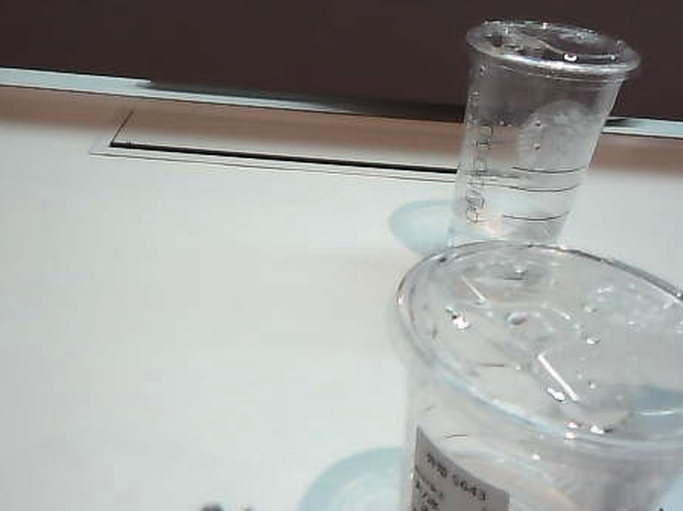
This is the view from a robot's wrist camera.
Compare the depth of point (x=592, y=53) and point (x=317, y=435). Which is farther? point (x=592, y=53)
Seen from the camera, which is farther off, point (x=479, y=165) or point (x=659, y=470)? point (x=479, y=165)
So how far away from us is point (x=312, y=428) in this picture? approximately 32 cm
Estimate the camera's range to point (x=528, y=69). approximately 37 cm
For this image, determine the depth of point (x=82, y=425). approximately 31 cm
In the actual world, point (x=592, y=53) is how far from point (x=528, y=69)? approximately 4 cm
